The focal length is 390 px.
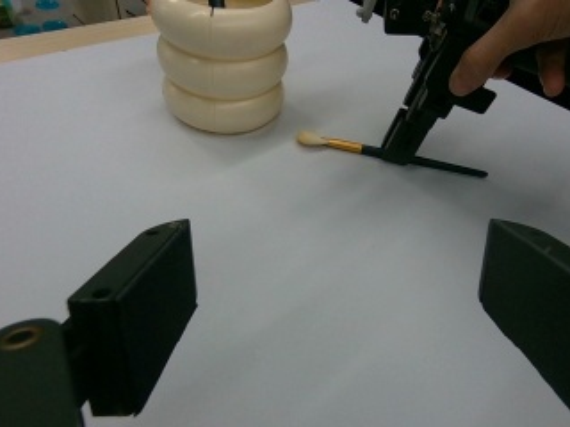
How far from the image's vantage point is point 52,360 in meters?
0.057

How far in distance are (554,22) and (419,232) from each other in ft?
0.484

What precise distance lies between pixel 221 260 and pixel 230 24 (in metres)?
0.157

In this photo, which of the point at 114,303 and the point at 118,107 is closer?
the point at 114,303

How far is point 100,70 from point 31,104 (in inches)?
2.93

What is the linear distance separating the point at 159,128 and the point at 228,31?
0.107 meters

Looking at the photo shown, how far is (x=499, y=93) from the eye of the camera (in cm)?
42.9

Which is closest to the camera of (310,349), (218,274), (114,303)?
(114,303)

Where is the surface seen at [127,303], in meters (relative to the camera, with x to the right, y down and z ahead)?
(-0.027, 0.016, 0.069)

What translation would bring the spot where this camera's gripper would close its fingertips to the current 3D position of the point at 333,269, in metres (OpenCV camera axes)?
(0.015, 0.028, 0.134)

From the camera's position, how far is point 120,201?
10.58 inches

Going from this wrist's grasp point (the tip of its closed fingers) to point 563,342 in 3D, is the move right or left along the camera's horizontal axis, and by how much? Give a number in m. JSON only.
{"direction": "right", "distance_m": 0.036}

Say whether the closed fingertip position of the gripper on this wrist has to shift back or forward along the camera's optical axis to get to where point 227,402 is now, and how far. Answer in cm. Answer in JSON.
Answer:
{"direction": "forward", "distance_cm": 7.5}

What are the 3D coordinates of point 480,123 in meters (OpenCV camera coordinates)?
(0.199, -0.092, 0.382)

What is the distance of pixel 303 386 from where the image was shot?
196 mm

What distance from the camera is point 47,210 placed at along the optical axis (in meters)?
0.258

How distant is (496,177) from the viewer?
12.88 inches

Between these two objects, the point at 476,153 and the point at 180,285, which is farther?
the point at 476,153

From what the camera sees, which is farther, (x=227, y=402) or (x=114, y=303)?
(x=227, y=402)

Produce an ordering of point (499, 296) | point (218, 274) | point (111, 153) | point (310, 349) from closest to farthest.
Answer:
point (499, 296) < point (310, 349) < point (218, 274) < point (111, 153)

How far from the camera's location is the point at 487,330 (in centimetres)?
22.6

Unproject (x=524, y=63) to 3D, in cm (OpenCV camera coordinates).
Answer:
(15.6, -9.8, 24.1)

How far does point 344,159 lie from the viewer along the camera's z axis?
0.324 meters

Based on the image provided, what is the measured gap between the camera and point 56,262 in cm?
23.2

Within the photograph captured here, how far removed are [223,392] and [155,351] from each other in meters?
0.126

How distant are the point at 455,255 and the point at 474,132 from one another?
16.8cm

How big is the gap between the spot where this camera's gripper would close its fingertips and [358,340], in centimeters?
12.4
